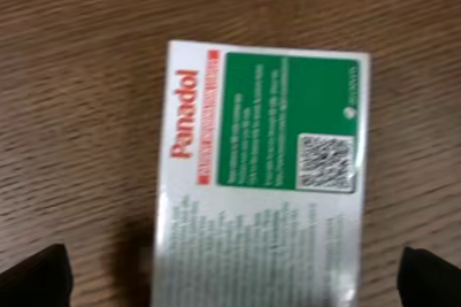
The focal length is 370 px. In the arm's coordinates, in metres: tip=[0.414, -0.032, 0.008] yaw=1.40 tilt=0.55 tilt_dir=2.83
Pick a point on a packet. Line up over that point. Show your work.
Packet: at (262, 158)
Spot straight below the gripper: (243, 264)
Gap right in the image ≈ 0.004 m
Gap up in the image ≈ 0.026 m
Image right, in the arm's axes = (cos(yaw), sin(yaw)) = (cos(1.40), sin(1.40)) = (0.170, 0.985)
Image up, in the arm's axes = (-sin(yaw), cos(yaw)) = (-0.985, 0.170)
Move = gap right * image right + gap up * image up = 0.004 * (0.170, 0.985) + 0.026 * (-0.985, 0.170) = (-0.025, 0.008) m
New position = tip + move = (0.414, -0.032) + (-0.025, 0.008) = (0.389, -0.024) m
Distance to move = sqrt((-0.025)^2 + 0.008^2) = 0.026 m
Lined up to begin with (within 0.02 m)? 0.026 >= 0.02, so no
